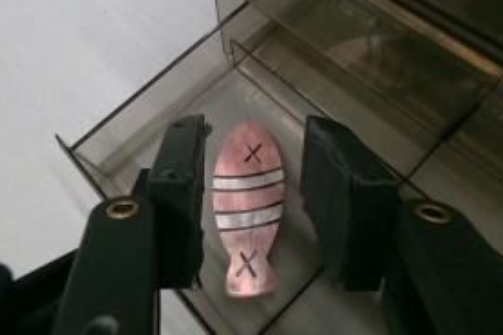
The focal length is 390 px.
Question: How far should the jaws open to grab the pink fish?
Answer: The real-world width of the pink fish is close to 0.019 m.

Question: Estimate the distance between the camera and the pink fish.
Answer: The pink fish appears at a camera distance of 0.118 m.

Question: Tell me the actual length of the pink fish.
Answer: The physical length of the pink fish comes to roughly 0.052 m.

